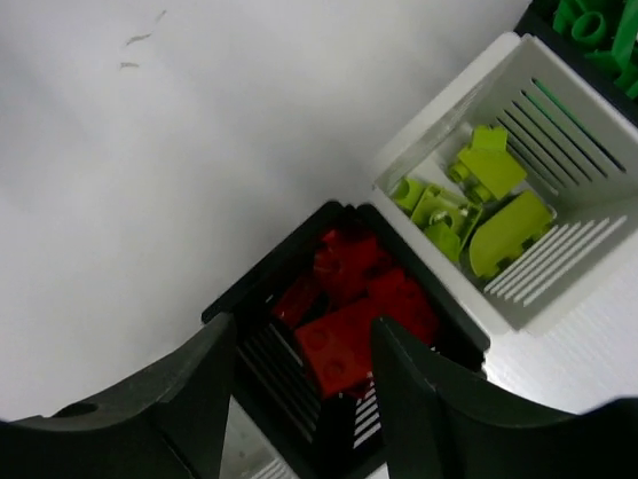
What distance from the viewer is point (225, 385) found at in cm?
12.3

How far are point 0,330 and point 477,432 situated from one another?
1.092ft

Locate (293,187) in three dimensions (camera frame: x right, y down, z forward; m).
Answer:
(-0.015, -0.031, 0.273)

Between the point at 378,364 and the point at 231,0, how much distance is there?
0.815 feet

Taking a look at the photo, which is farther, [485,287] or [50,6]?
[50,6]

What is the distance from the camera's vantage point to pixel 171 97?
0.928ft

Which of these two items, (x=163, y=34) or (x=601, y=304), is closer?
(x=601, y=304)

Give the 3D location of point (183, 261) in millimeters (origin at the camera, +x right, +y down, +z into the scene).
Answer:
(-84, 14, 279)

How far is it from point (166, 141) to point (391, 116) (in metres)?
0.14

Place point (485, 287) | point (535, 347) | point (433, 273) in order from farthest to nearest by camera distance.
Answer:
point (535, 347), point (485, 287), point (433, 273)

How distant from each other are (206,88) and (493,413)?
26.2 cm

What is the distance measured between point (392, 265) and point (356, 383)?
56 mm

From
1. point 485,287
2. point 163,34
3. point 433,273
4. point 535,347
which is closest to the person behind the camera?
point 433,273

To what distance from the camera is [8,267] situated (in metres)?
0.29

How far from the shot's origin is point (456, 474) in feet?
0.21

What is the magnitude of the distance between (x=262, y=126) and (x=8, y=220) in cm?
18.1

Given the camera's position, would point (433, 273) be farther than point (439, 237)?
No

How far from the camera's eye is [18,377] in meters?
0.29

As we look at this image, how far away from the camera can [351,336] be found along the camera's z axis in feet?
0.66

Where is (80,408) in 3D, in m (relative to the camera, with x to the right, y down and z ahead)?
(-0.040, 0.028, 0.073)

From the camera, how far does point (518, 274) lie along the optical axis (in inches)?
8.33

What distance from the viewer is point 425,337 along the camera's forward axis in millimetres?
204

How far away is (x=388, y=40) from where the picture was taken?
270mm
